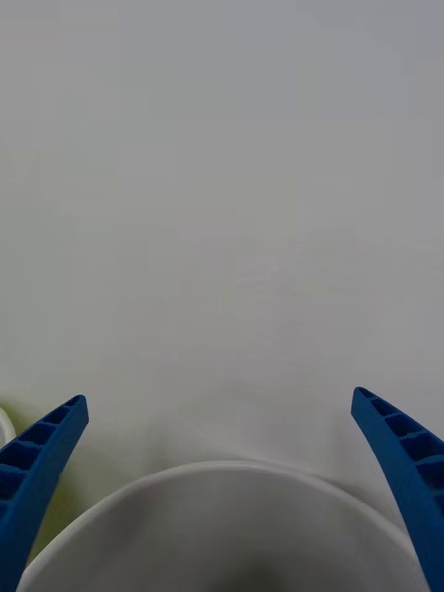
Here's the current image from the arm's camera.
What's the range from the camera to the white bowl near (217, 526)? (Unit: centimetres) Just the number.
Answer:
22.3
